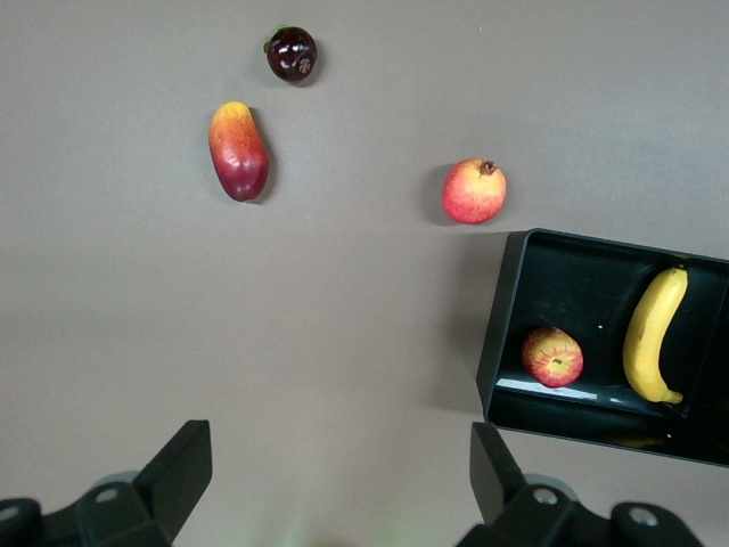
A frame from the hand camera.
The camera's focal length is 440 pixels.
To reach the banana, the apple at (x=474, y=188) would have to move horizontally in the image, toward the right.
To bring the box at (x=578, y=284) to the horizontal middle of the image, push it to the left.
